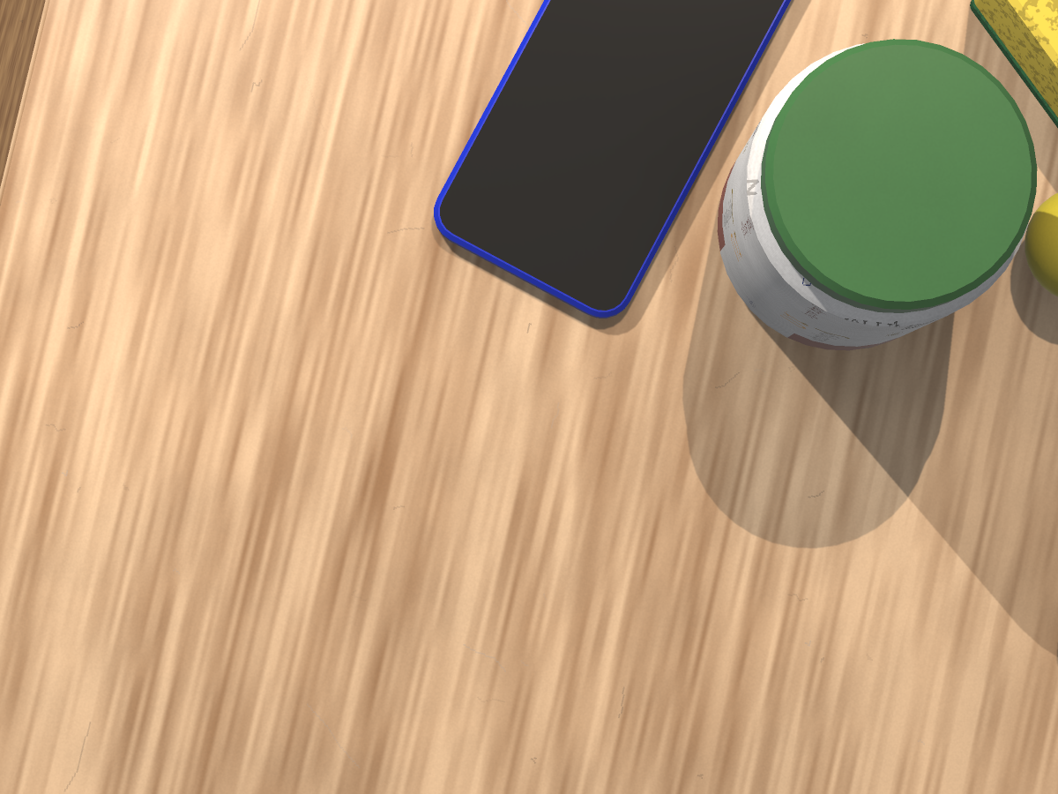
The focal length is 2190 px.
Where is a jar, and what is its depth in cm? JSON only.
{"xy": [877, 195], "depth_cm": 59.4}
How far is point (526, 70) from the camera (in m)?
0.708
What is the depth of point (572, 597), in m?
0.708
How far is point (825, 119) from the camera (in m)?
0.595
